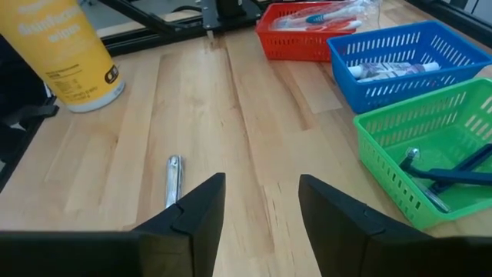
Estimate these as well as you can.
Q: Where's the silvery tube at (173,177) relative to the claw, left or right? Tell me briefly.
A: Left.
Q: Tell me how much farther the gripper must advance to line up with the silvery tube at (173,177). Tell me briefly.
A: About 0.161 m, forward only.
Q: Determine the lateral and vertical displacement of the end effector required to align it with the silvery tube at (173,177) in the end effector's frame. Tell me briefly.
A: Move 0.093 m left and 0.087 m down.
